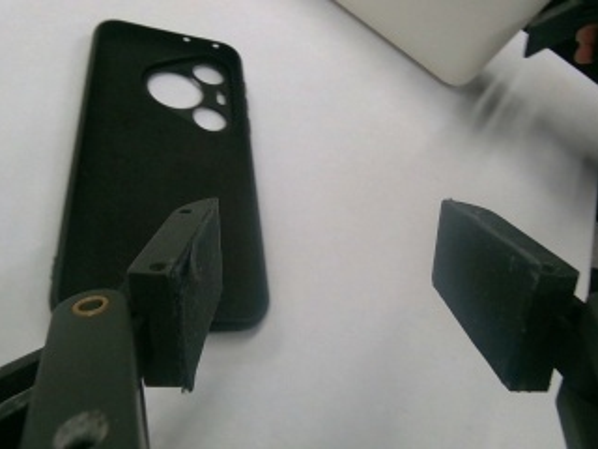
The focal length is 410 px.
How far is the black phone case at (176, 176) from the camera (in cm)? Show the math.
Real size ~ 8.1 cm
Edge pixels: (74, 160), (255, 189)
Size in pixels = sqrt((255 - 74)**2 + (189 - 160)**2) = 183 px
Distance from the camera = focal length * real size / size in pixels = 410 * 8.1 / 183 = 18.1 cm
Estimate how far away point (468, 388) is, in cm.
18.5
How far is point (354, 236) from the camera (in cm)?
20.9
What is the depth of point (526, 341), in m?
0.074
